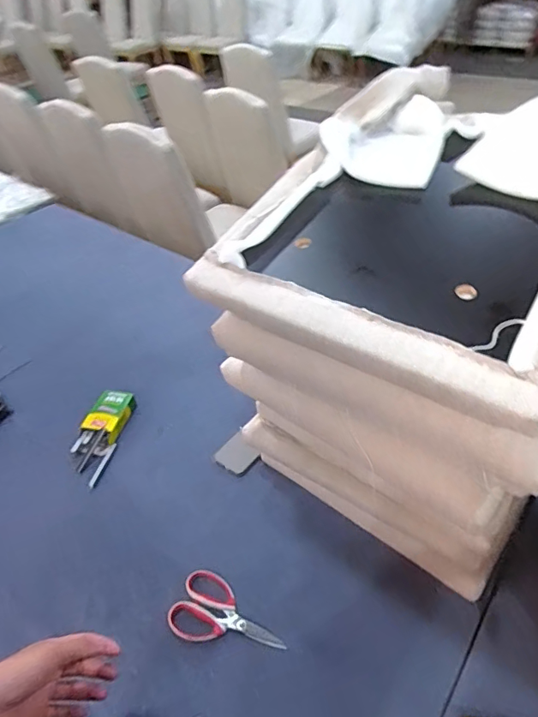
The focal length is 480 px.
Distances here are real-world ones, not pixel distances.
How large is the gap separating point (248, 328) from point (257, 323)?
0.043 metres

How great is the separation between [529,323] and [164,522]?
767 mm

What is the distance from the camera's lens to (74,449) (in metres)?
1.079

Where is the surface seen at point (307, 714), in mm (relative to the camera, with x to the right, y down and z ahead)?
(55, 502, 709)

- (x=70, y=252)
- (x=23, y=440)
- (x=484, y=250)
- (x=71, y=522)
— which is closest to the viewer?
(x=484, y=250)

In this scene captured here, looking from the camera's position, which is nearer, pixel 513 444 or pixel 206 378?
pixel 513 444

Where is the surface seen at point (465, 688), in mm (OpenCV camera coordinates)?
(282, 470, 706)

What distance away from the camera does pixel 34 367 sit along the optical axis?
1321 millimetres

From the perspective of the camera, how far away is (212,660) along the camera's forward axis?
30.08 inches

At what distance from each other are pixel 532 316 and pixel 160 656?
0.732 m

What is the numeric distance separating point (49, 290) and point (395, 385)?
1510 millimetres

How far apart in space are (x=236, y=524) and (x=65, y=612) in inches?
12.41

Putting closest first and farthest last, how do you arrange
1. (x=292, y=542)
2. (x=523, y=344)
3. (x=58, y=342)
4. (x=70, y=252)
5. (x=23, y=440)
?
1. (x=523, y=344)
2. (x=292, y=542)
3. (x=23, y=440)
4. (x=58, y=342)
5. (x=70, y=252)

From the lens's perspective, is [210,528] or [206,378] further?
[206,378]

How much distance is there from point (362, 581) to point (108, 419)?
0.635 meters

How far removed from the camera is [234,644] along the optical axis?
777mm

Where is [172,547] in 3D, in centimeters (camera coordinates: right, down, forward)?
(-17.9, 35.2, 92.9)

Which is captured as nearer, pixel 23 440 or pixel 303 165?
pixel 303 165

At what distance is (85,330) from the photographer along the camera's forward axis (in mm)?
1462

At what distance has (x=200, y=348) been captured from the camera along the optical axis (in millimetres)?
1329

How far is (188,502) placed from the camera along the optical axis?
0.991 metres

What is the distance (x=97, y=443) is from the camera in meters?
1.080

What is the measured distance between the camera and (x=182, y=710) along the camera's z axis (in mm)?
721
